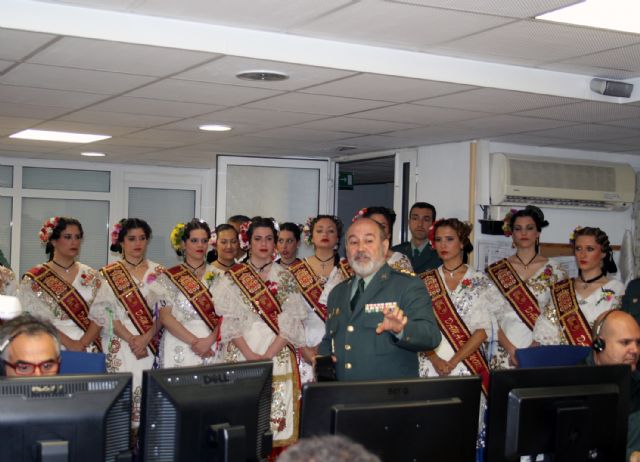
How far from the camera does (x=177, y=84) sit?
12.4 ft

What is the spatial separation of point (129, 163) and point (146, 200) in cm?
57

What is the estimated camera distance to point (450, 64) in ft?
11.4

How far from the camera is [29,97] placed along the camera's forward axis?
14.2 feet

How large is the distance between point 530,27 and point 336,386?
1.71 m

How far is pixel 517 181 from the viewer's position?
5402mm

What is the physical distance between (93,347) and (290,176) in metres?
2.47

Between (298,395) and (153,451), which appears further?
(298,395)

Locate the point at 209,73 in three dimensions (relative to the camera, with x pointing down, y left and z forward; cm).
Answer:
(-65, 45, 351)

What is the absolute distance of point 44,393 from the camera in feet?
5.37

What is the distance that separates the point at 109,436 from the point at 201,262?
332cm

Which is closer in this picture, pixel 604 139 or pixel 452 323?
pixel 452 323

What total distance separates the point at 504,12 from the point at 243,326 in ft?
7.95

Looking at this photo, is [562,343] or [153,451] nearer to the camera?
[153,451]

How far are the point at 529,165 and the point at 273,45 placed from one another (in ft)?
9.20

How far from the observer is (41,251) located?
8.64 meters

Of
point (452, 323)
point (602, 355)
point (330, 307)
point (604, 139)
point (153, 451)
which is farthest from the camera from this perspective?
point (604, 139)

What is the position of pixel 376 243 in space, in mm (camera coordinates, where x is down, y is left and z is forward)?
(46, -207, 3123)

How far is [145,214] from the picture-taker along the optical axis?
29.8 feet

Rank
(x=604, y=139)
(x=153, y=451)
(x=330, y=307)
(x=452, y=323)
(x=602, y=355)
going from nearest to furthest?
(x=153, y=451)
(x=602, y=355)
(x=330, y=307)
(x=452, y=323)
(x=604, y=139)

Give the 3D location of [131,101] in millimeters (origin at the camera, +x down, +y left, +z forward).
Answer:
(-656, 955, 4324)

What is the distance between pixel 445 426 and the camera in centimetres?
180

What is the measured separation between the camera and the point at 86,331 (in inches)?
197
